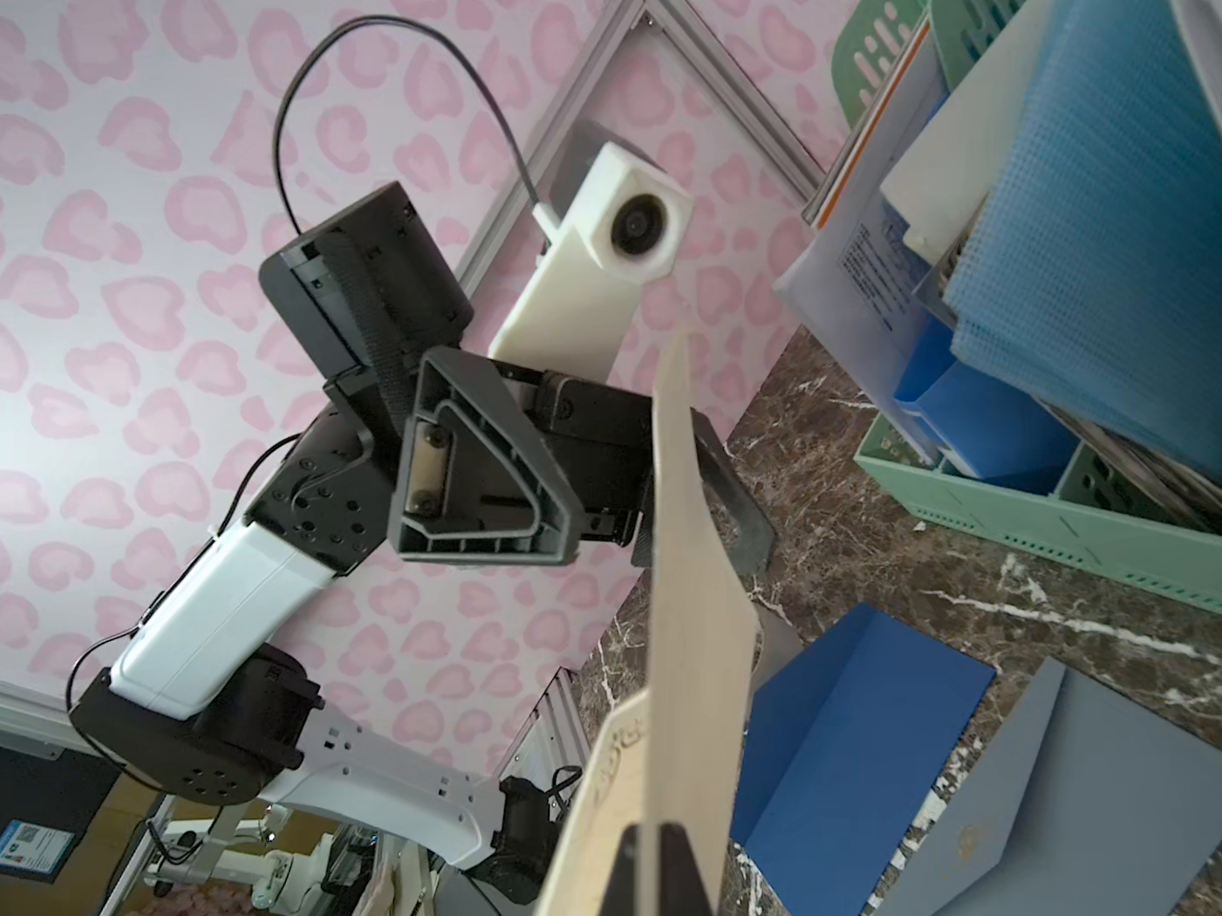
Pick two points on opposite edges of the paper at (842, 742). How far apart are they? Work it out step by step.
Physical size ~ 21.7 cm
Endpoints: (766, 878), (908, 627)
Size in the image = sqrt((908 - 766)**2 + (878 - 627)**2) = 288 px
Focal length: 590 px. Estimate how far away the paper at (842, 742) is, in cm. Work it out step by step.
Depth = focal length * physical size / size in the image = 590 * 21.7 / 288 = 44.5 cm
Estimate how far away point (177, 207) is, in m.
0.60
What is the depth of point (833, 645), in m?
0.49
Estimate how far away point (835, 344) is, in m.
0.34
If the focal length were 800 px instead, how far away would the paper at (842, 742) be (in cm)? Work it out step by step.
Depth = focal length * physical size / size in the image = 800 * 21.7 / 288 = 60.3 cm
